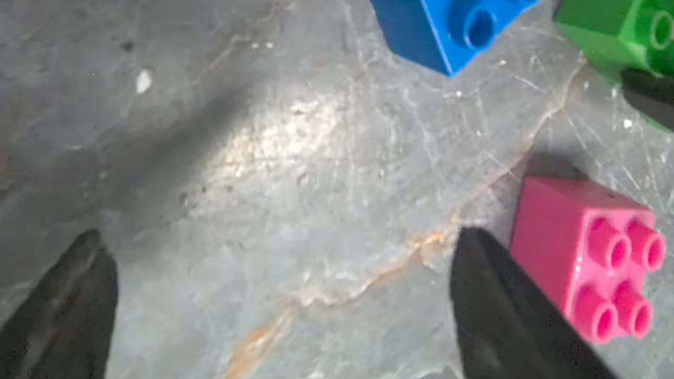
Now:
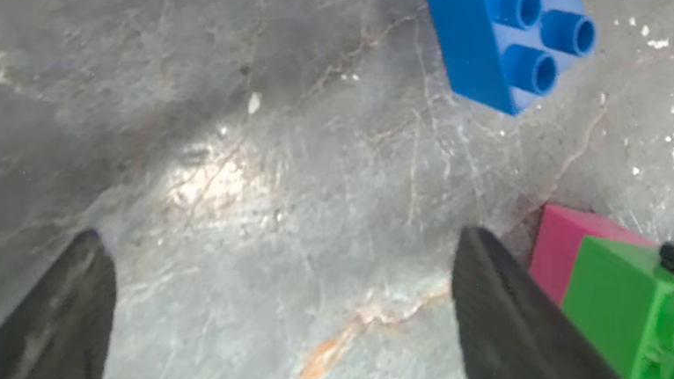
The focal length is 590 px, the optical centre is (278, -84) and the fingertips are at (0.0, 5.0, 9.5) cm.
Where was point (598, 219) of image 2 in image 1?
[584, 179]
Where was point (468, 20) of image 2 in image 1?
out of view
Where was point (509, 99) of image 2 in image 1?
[441, 57]
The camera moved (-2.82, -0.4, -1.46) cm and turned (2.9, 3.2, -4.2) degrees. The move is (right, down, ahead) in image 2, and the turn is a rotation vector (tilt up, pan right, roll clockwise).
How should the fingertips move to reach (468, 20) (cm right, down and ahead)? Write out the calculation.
Match in image 1: out of view, so can't triangulate
Estimated depth: about 13.5 cm
Right of the camera: about 4.4 cm
Down from the camera: about 2.2 cm
Offset = (right, down, depth) - fingertips = (4.4, 2.2, 13.5) - (0.0, 5.0, 9.5) = (4.4, -2.8, 4.0) cm
Between the fingers? no
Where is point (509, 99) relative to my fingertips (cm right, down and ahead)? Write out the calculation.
Match in image 1: (441, 57)
Lens distortion: small
Without the rotation = (441, 57) rotated by (-2.9, -3.2, 4.2) degrees = (396, 97)
Parallax in x = 396 - 509 = -113 px
Pixels from centre = 396 - 278 = 118 px
Depth = (focal length * move right - pixels from centre * move ahead) / parallax = (590 * (-2.82) - 118 * (-1.46)) / (-113) = (-1663.8 - (-172.28)) / (-113) = -1491.52 / (-113) = 13.2 cm
Right of the camera: about 5.2 cm
Down from the camera: about 3.8 cm
Offset = (right, down, depth) - fingertips = (5.2, 3.8, 13.2) - (0.0, 5.0, 9.5) = (5.2, -1.2, 3.7) cm
Between the fingers? no
